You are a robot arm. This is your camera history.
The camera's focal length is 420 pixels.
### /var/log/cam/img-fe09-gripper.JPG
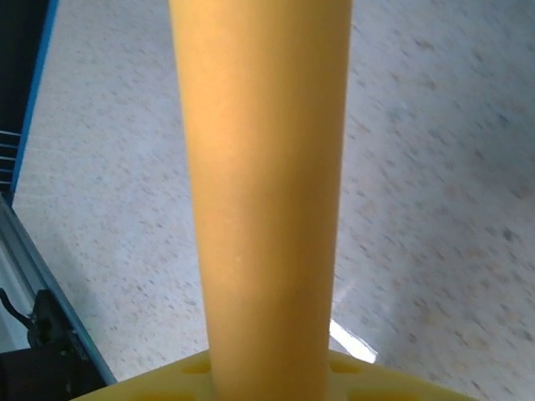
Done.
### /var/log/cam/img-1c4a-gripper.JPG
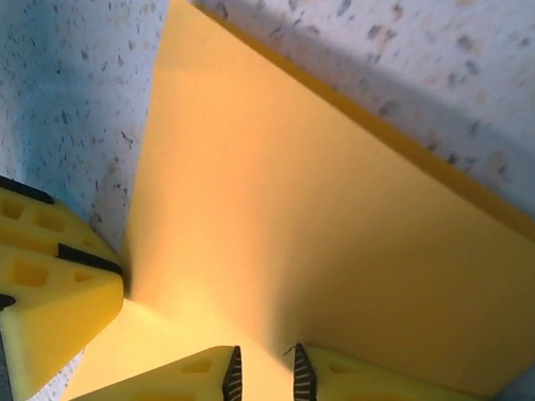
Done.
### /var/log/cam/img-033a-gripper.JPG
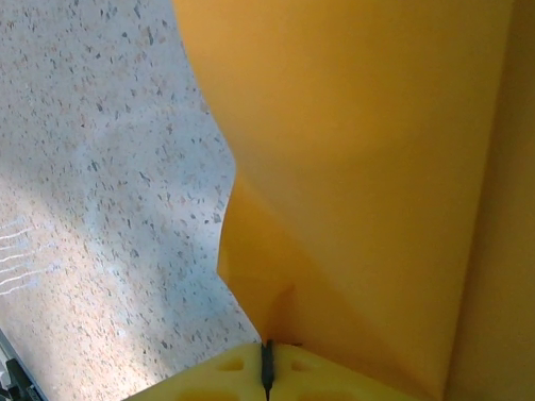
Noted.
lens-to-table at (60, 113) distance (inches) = 7
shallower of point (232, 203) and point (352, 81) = point (352, 81)
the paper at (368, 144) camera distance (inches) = 3
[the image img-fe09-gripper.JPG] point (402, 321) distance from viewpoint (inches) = 7
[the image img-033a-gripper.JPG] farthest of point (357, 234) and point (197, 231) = point (197, 231)
